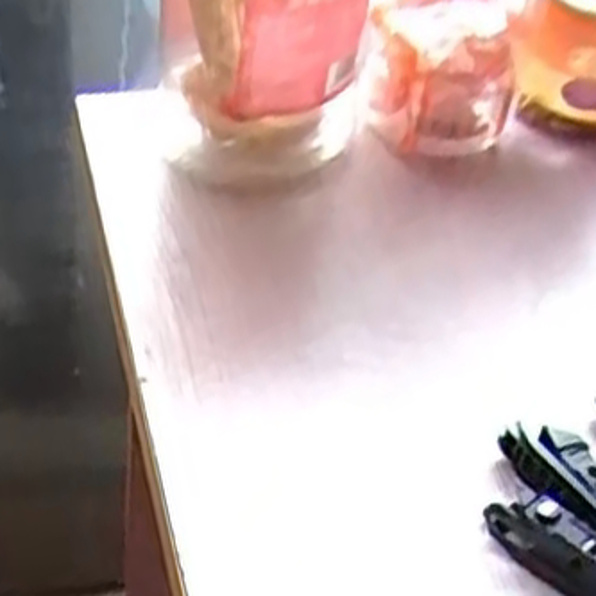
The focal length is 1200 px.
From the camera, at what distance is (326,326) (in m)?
0.55

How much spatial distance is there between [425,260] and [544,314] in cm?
6.1

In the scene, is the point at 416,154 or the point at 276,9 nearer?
the point at 276,9

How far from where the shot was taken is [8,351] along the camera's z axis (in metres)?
1.34

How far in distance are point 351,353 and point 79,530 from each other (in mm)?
874

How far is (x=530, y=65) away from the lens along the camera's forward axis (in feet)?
2.12

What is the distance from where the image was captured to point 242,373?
0.53 m

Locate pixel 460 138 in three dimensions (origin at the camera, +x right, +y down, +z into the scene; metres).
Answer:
(0.085, -0.082, 0.650)

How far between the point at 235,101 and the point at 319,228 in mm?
74

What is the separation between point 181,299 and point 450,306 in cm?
12.4

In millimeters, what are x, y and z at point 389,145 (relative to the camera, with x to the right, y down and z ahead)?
(47, -78, 644)

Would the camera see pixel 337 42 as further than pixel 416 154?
No

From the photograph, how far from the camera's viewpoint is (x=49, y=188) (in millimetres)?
993

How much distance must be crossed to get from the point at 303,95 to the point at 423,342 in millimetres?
141

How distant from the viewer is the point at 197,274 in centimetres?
57.2

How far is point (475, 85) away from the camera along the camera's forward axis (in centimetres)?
63.8

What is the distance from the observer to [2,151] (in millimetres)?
940

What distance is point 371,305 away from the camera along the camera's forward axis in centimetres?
55.5

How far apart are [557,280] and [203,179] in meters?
0.18

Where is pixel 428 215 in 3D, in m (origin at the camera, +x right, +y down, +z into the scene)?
(0.065, -0.040, 0.614)
